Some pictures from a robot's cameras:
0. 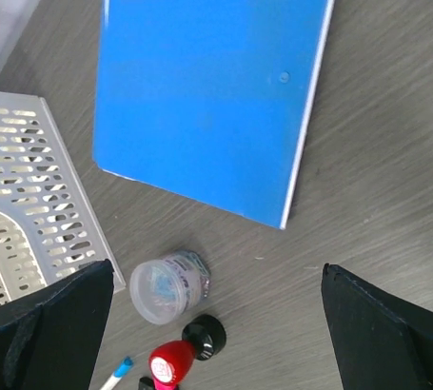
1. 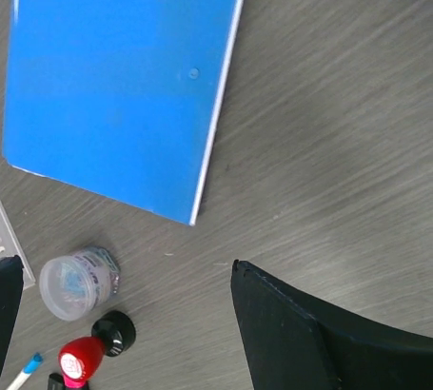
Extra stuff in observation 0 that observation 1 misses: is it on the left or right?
left
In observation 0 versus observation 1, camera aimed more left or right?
left
